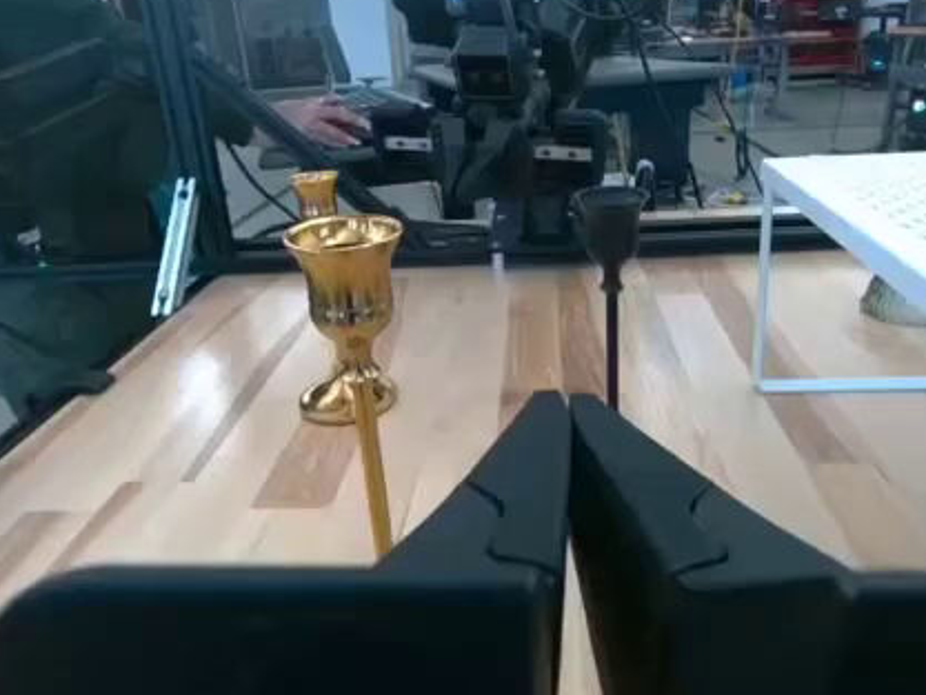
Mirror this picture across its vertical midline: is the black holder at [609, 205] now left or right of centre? Left.
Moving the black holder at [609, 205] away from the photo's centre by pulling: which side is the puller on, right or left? Right.
